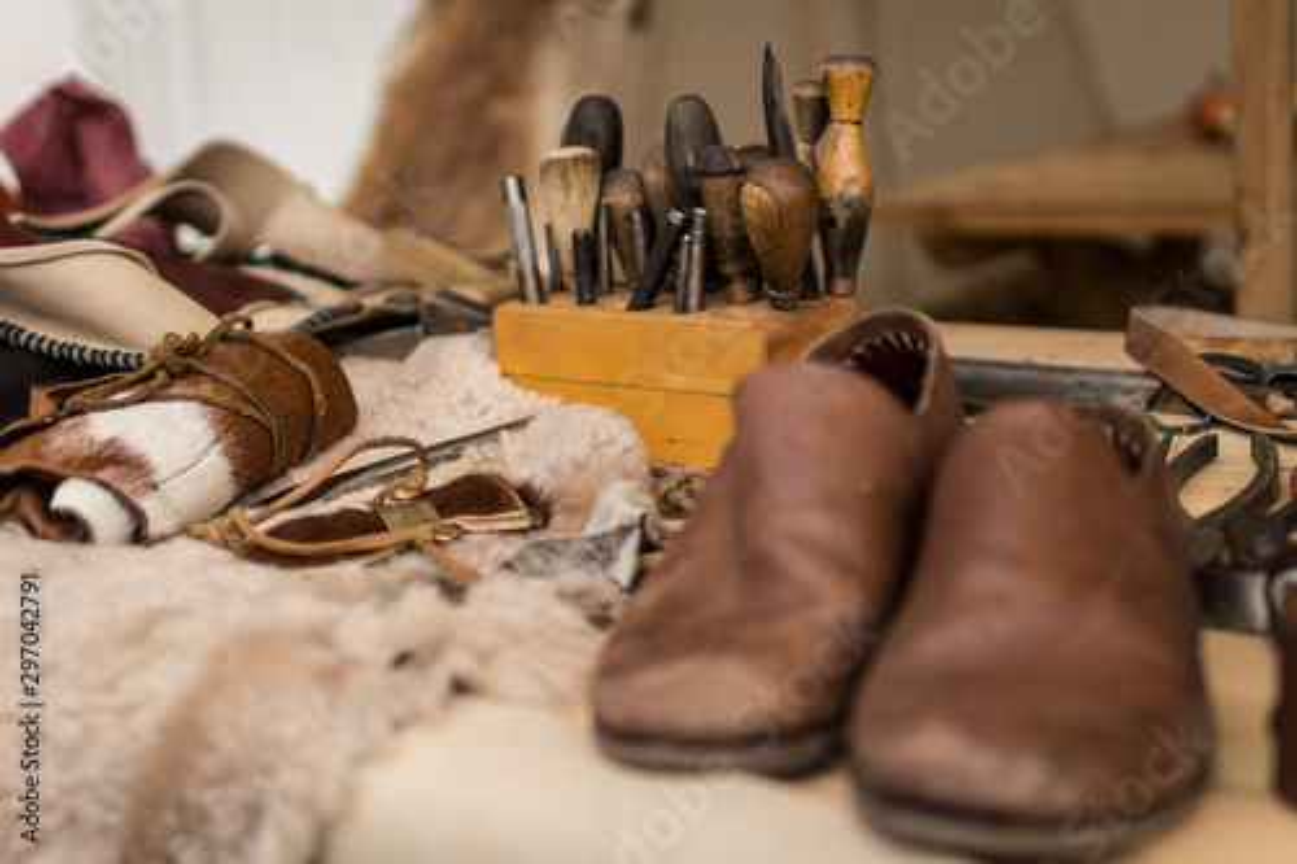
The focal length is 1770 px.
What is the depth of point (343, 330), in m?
1.131
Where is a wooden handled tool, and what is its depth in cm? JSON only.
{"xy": [846, 169], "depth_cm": 93.6}
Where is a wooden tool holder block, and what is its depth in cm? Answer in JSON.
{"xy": [657, 361], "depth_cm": 95.1}
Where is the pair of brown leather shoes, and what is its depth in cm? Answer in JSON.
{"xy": [927, 605], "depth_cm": 63.3}
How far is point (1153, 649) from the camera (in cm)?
62.6
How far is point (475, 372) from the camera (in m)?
1.027
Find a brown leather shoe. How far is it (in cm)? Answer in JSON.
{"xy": [782, 559], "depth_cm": 65.3}
